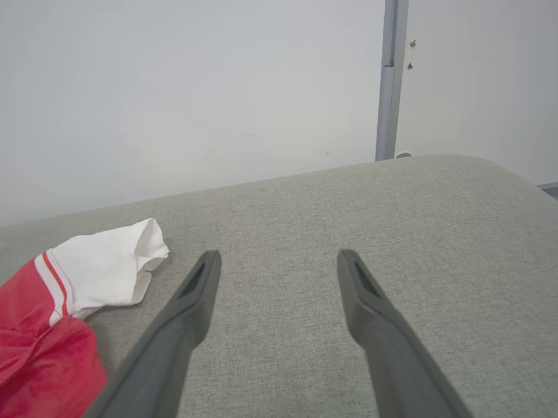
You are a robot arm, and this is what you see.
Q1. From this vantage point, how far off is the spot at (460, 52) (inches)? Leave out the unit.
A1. 23

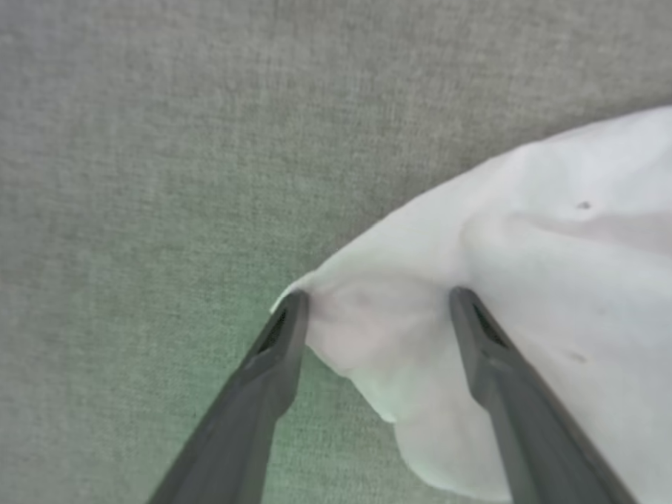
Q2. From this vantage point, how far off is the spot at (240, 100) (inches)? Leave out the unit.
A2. 4

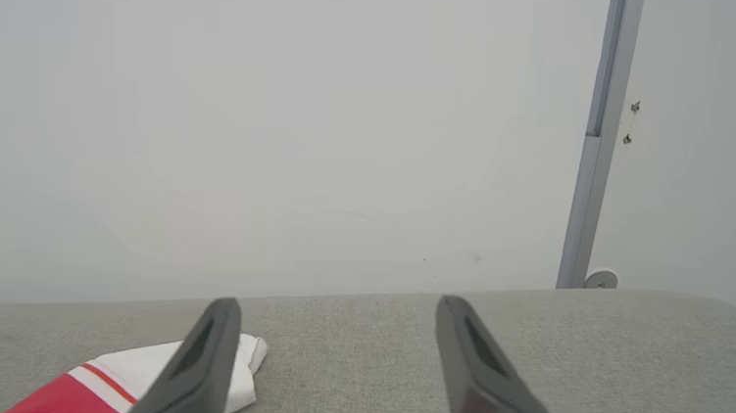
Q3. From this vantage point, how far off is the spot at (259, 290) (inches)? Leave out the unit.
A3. 24

